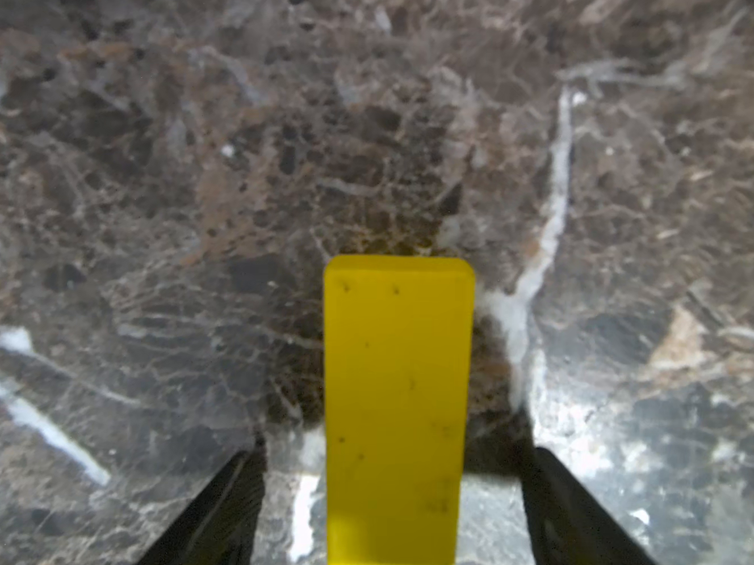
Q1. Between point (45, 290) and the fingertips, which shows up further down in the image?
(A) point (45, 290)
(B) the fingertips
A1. B

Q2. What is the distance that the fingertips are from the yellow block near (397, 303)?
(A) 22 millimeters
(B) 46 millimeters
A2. B

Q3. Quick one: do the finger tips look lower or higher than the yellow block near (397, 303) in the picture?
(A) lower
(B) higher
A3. A

